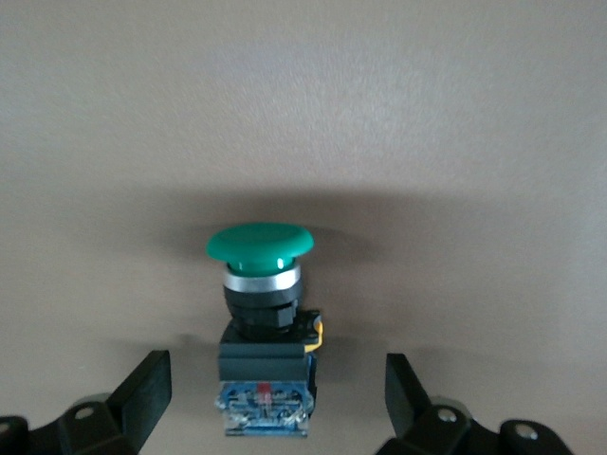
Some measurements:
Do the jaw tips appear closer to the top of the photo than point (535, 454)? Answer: Yes.
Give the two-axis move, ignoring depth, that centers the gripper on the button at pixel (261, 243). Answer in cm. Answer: Move the gripper 0.5 centimeters left and 5.8 centimeters up.
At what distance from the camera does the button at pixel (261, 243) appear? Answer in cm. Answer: 13.0 centimeters or so.
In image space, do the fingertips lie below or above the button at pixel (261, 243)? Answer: In the photo, the fingertips are below the button at pixel (261, 243).
